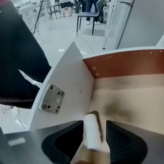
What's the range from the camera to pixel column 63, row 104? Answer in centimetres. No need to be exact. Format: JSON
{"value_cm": 13}
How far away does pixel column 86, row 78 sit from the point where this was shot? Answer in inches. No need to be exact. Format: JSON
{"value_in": 8}
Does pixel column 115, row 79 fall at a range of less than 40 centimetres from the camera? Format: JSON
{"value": true}
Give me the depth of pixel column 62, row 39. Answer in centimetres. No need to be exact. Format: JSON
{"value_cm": 143}
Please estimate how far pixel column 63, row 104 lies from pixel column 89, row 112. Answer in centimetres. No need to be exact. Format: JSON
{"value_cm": 11}
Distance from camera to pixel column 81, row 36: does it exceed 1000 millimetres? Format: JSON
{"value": true}
